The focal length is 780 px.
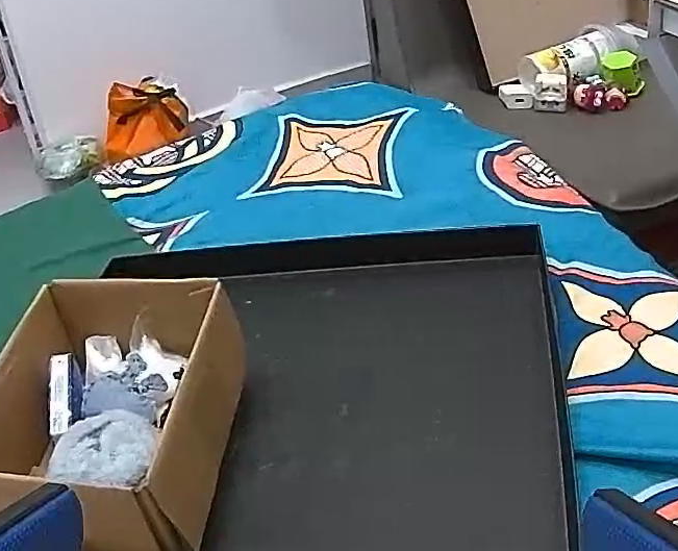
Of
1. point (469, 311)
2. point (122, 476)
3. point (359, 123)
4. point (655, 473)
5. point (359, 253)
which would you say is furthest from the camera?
point (359, 123)

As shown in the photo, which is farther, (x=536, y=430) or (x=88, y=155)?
(x=88, y=155)

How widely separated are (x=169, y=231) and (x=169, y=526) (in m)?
0.40

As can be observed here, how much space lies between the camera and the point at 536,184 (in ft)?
2.32

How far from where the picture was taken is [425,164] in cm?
77.5

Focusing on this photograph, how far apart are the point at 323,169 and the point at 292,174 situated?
33mm

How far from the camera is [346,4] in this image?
1.83 m

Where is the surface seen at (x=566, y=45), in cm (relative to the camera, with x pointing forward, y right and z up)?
(94.7, 29.3, 29.9)

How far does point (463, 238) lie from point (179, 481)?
313mm

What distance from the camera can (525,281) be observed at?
59.8 centimetres

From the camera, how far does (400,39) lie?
973 mm

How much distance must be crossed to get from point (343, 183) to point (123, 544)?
1.509 feet

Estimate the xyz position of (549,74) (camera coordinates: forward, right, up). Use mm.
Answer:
(914, 259, 249)

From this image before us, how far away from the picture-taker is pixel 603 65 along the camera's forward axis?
0.92 metres

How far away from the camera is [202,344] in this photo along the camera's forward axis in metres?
0.47

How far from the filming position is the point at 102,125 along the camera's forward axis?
170.3 cm

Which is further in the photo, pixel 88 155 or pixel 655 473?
pixel 88 155

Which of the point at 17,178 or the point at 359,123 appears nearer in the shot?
the point at 359,123

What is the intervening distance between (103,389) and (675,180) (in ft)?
1.92

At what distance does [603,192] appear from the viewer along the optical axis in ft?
2.41

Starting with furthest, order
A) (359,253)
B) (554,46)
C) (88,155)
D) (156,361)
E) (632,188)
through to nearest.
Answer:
(88,155) → (554,46) → (632,188) → (359,253) → (156,361)

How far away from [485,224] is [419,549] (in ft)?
1.07

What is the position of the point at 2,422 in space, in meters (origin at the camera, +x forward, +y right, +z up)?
(0.466, -0.218, -0.094)
